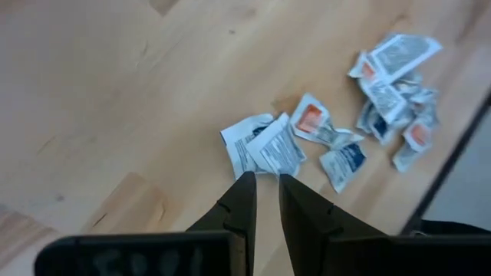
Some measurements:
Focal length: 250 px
The breadth of the small white packet seen at <404, 50> is about 3.4 cm.
The range from the camera to the small white packet seen at <404, 50> is 21.5 cm.
